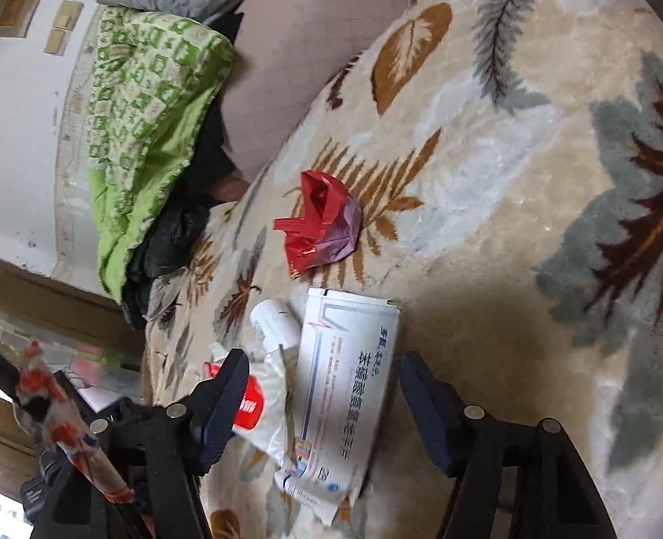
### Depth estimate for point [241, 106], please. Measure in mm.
379 mm

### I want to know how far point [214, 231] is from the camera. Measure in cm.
50.8 cm

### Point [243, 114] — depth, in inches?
15.3 in

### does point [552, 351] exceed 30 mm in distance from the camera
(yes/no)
yes

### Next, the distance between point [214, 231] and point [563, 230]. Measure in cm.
53.0 cm

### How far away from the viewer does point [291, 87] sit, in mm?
359 mm

